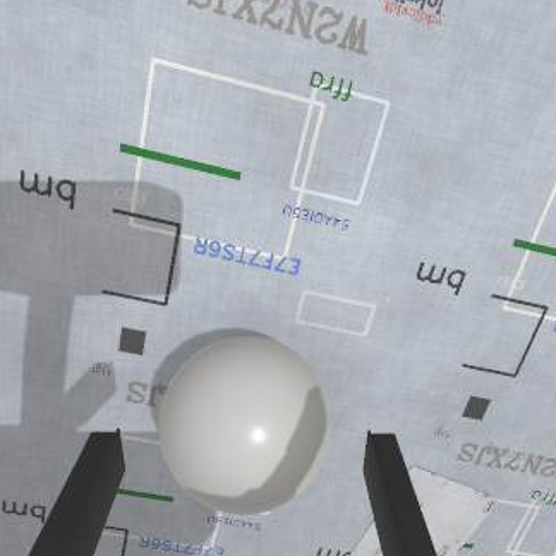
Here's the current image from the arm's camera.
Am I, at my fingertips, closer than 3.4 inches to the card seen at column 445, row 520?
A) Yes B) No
B
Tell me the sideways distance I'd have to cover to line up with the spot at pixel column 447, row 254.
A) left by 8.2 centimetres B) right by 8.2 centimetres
B
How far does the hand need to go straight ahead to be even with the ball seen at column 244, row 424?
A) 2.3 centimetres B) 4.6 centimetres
A
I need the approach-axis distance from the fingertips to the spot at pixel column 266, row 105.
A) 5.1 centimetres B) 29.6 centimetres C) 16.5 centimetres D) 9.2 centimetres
D
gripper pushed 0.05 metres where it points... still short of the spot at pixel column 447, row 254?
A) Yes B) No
A
